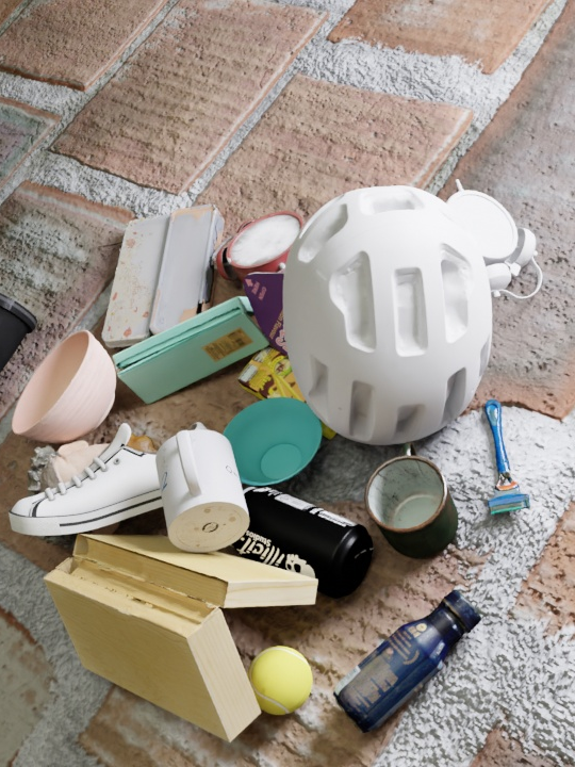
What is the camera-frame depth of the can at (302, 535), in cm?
103.5
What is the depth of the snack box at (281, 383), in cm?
117.0
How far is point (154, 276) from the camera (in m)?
1.315
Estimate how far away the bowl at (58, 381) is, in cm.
120.7
